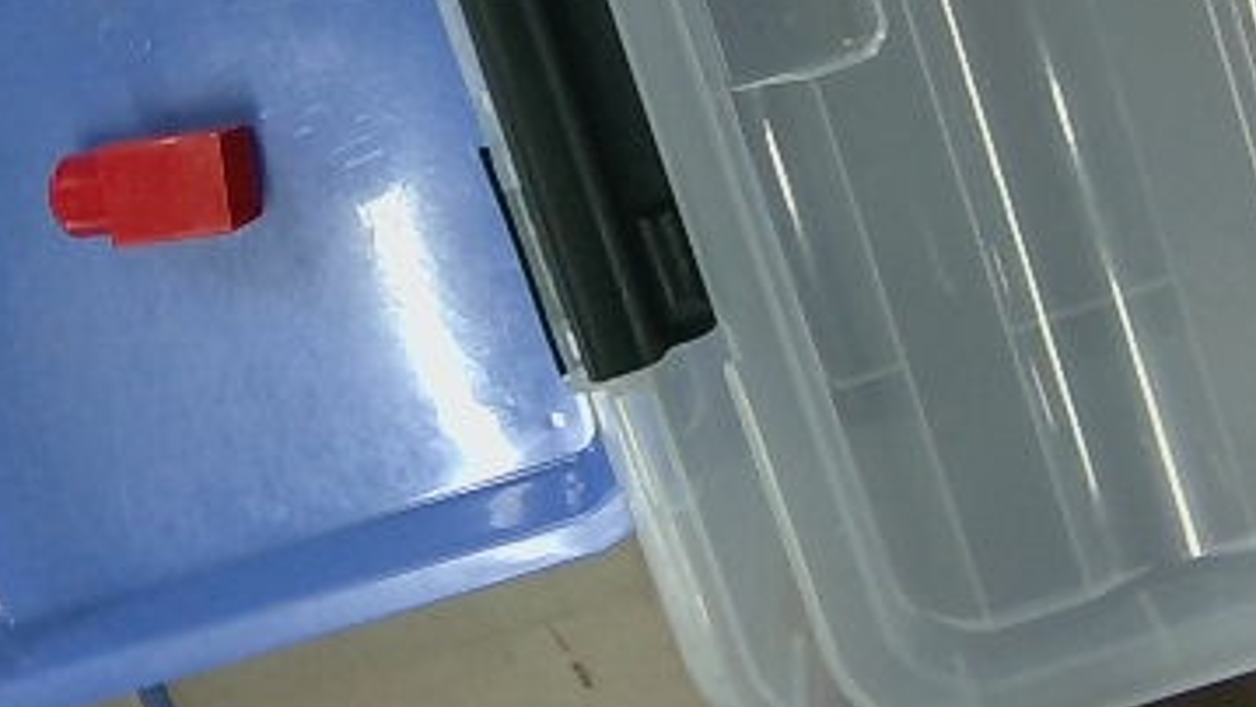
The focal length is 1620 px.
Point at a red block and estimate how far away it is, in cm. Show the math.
Position in the image: (145, 190)
Edges: (50, 202), (258, 177)
Size in the image = sqrt((258 - 50)^2 + (202 - 177)^2) = 209 px
Physical size: about 6.2 cm
Depth = focal length * physical size / size in the image = 1620 * 6.2 / 209 = 48.1 cm
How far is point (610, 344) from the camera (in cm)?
34.1
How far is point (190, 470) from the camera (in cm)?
52.9
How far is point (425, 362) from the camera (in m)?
0.525
